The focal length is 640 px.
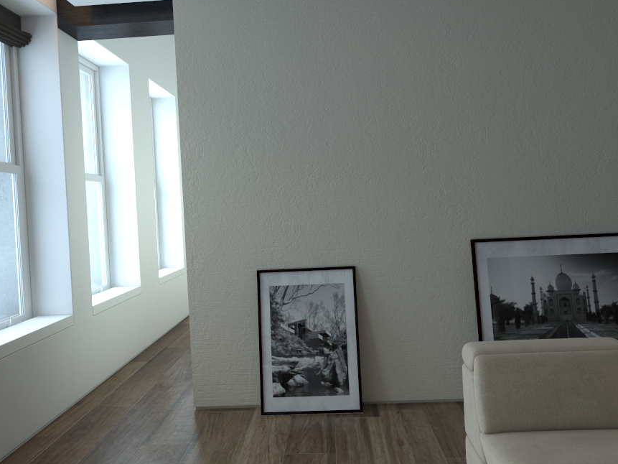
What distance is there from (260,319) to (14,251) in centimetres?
193

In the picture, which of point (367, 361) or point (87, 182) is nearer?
point (367, 361)

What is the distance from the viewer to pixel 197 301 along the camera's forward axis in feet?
15.0

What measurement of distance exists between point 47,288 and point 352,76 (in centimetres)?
283

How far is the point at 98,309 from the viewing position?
5.44m

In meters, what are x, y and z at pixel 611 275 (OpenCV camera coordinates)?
(2.06, 0.30, 4.41)

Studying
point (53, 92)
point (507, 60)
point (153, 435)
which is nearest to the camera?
point (153, 435)

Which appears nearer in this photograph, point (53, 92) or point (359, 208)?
point (359, 208)

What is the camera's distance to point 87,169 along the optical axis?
628 centimetres

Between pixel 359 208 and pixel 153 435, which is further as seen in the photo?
pixel 359 208

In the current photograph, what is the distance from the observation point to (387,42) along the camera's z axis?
4462 millimetres

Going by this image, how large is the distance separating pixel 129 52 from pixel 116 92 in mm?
447

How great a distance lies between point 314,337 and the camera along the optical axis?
4.47 m

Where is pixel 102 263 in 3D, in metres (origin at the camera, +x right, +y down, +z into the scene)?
(-2.12, 0.32, 6.49)

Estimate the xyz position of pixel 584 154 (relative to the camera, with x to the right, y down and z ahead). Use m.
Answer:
(1.90, -0.54, 4.45)

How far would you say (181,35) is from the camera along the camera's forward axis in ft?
14.8

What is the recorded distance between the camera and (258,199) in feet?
14.9

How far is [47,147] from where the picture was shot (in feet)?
15.9

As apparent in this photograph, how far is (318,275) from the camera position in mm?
4520

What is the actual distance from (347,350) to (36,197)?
265 centimetres

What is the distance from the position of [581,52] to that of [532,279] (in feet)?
5.27

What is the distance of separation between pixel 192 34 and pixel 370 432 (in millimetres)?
2963

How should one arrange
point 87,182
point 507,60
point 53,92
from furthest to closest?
1. point 87,182
2. point 53,92
3. point 507,60
